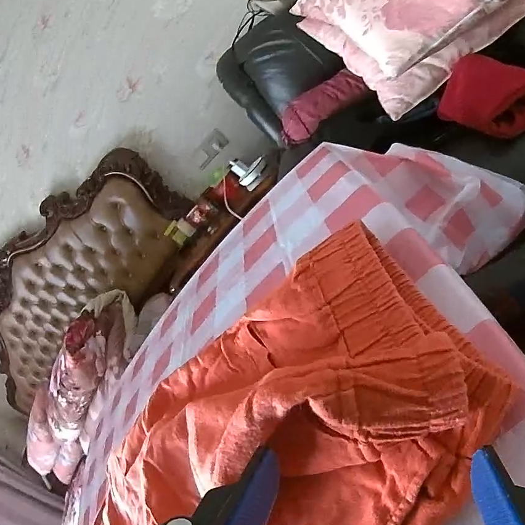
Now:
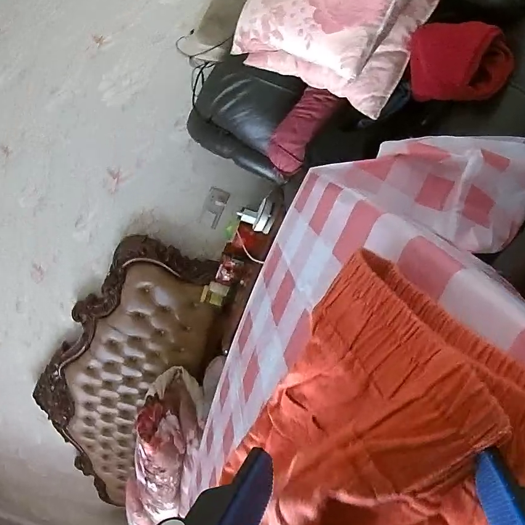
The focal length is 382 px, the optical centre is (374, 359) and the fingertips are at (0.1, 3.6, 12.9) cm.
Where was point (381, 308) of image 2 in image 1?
[368, 276]
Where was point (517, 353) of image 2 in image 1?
[473, 337]
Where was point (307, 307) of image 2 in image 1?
[284, 261]
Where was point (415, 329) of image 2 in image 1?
[394, 302]
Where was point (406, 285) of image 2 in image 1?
[391, 263]
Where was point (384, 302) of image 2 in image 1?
[372, 272]
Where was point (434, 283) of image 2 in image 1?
[415, 268]
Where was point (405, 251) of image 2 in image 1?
[396, 236]
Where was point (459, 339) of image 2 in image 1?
[427, 315]
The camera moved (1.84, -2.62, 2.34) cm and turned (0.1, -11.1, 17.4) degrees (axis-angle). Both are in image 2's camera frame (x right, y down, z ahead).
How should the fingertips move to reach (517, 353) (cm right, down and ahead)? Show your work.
In image 1: (473, 337)
Lens distortion: small
Without the rotation = (473, 337) rotated by (-0.1, 11.1, -17.4) degrees = (544, 294)
Shift in y = 294 - 353 = -59 px
Pixels from centre = 294 - 359 = -65 px
Depth = (focal length * move down - pixels from centre * move ahead) / shift = (382 * (-2.62) - (-65) * 2.34) / (-59) = (-1000.84 - (-152.1)) / (-59) = -848.74 / (-59) = 14.4 cm
Right of the camera ~ 5.7 cm
Down from the camera ~ -0.3 cm
Offset = (right, down, depth) - fingertips = (5.7, -0.3, 14.4) - (0.1, 3.6, 12.9) = (5.6, -3.9, 1.5) cm
Between the fingers? no
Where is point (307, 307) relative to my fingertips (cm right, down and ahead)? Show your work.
In image 1: (284, 261)
Lens distortion: too large to triangulate
Estimated depth ~ 33.9 cm
Right of the camera ~ -6.1 cm
Down from the camera ~ -4.7 cm
Offset = (right, down, depth) - fingertips = (-6.1, -4.7, 33.9) - (0.1, 3.6, 12.9) = (-6.2, -8.3, 21.0) cm
Between the fingers? no
